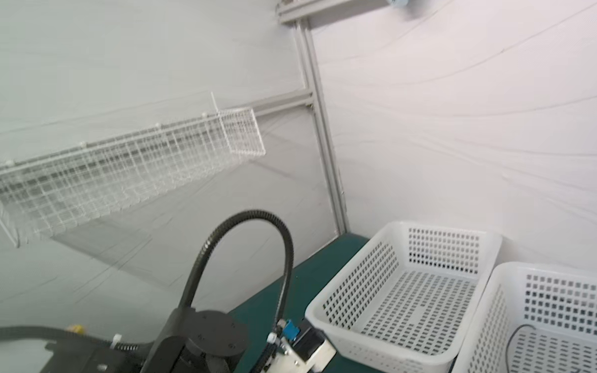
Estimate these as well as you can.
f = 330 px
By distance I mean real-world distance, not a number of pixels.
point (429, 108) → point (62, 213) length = 672 mm
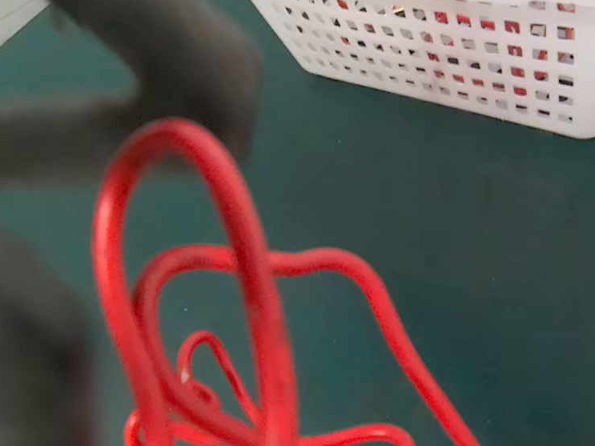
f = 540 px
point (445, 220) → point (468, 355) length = 71 mm
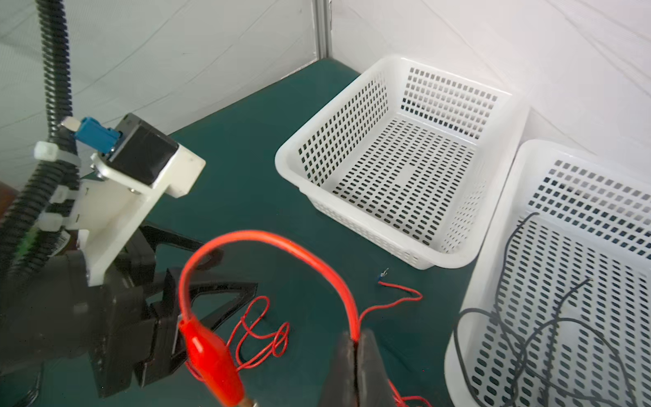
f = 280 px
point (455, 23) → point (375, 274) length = 420 mm
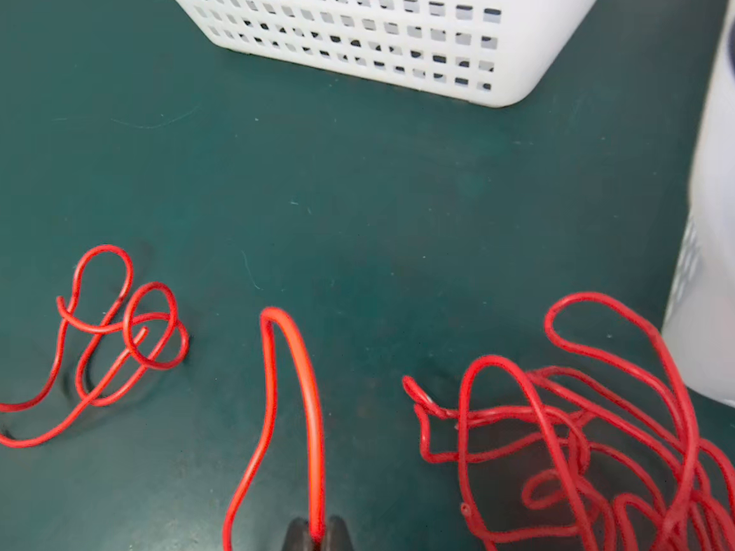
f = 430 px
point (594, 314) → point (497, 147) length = 87 mm
